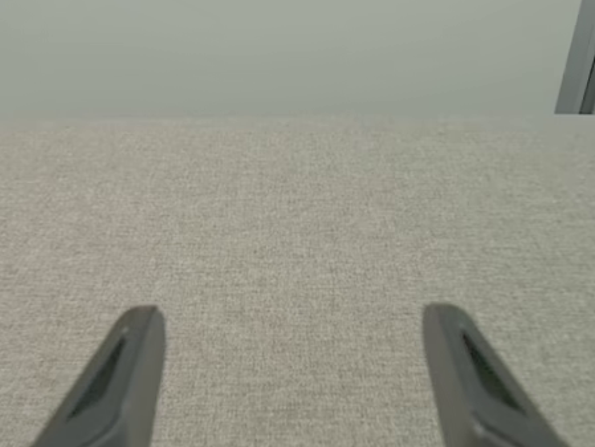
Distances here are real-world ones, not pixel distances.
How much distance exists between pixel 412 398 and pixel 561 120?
27.0 centimetres

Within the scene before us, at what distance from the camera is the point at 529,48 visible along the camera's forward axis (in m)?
0.69

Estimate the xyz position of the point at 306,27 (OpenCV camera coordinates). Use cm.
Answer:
(1.0, -19.8, 67.7)

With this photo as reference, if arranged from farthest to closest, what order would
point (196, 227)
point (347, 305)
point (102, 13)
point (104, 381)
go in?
point (102, 13) > point (196, 227) > point (347, 305) > point (104, 381)

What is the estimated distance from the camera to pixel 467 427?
3.09 inches

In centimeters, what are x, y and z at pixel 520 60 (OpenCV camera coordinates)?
(23.5, -17.2, 69.6)

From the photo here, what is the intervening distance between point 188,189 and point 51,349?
0.12 m

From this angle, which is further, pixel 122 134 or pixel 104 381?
pixel 122 134

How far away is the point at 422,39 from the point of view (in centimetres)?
68.3

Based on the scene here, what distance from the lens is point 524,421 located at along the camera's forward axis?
0.08 metres

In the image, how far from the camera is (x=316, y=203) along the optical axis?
0.31 metres

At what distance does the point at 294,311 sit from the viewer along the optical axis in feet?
0.79

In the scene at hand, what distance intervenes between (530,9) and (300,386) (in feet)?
1.91

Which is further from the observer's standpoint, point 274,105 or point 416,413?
point 274,105

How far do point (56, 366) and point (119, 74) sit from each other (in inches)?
21.01

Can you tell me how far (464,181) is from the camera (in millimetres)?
328

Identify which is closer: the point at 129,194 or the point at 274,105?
the point at 129,194

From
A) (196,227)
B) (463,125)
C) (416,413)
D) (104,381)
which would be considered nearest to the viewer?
(104,381)

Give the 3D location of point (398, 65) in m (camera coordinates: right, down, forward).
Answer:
(0.106, -0.166, 0.698)

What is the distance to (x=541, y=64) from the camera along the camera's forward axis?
2.290 ft

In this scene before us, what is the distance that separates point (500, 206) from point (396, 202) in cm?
4.8

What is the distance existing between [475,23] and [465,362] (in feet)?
2.13

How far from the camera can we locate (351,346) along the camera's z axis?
0.22 meters
